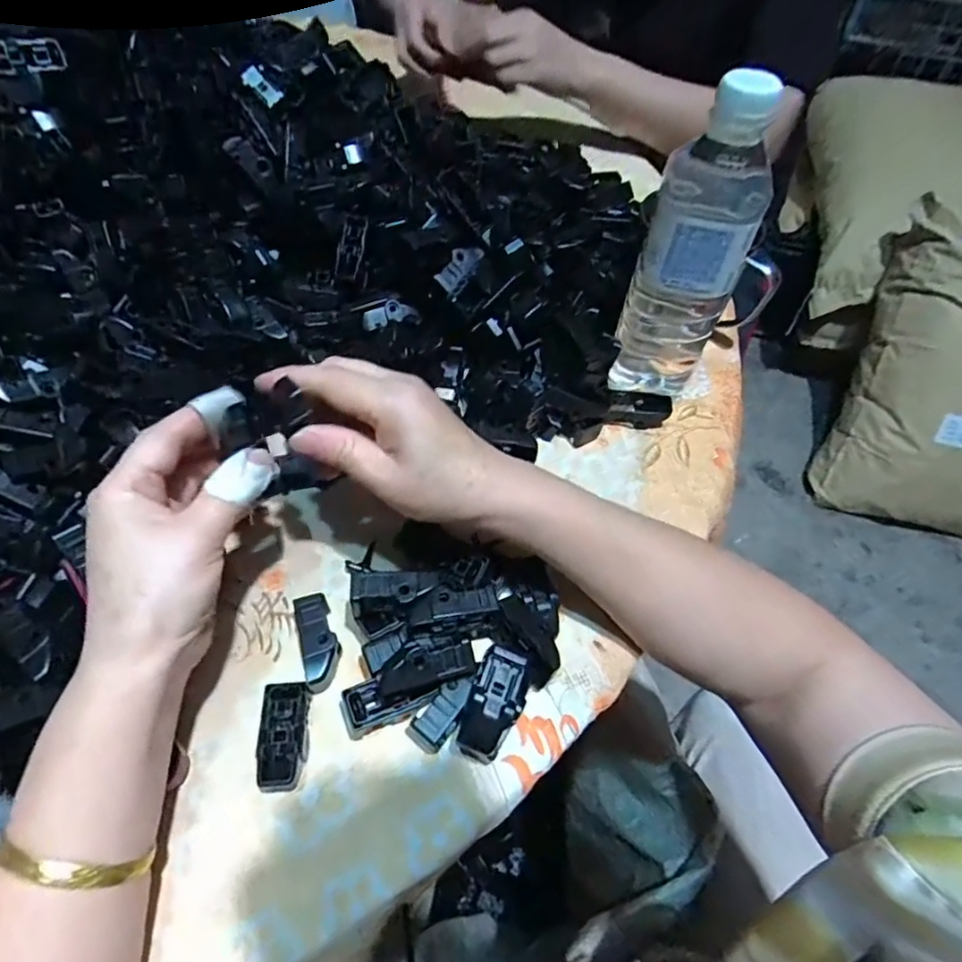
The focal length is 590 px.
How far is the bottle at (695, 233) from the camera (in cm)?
37.7
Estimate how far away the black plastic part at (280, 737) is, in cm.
29.6
